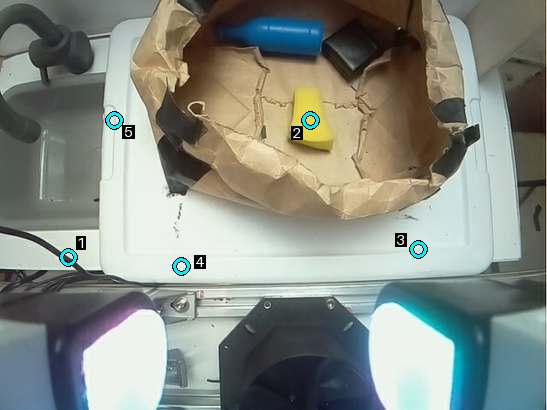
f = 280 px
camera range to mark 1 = 30.2 cm
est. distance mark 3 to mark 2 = 17.2 cm
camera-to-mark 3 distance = 28.3 cm
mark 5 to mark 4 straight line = 17.5 cm
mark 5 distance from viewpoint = 30.2 cm
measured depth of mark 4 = 28.7 cm
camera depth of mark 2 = 27.8 cm
